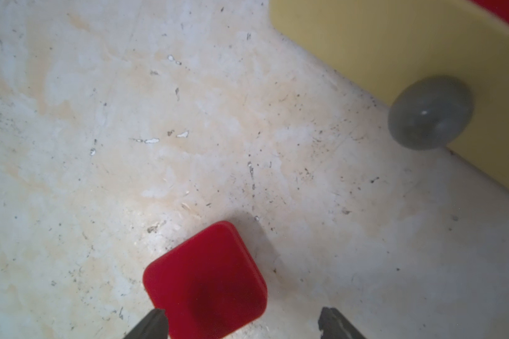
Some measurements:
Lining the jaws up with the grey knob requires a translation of 71 millimeters to the right and 78 millimeters up.
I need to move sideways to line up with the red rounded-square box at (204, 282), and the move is 22 millimeters to the left.
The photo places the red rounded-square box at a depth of 111 millimeters.
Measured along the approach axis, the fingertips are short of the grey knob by 23 millimeters.
